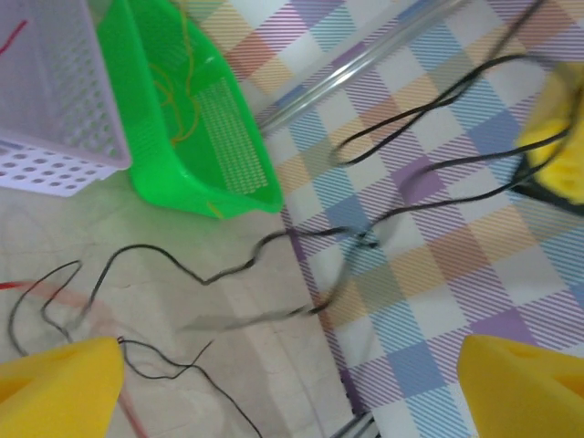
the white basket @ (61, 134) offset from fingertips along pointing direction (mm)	310
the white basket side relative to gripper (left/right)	left
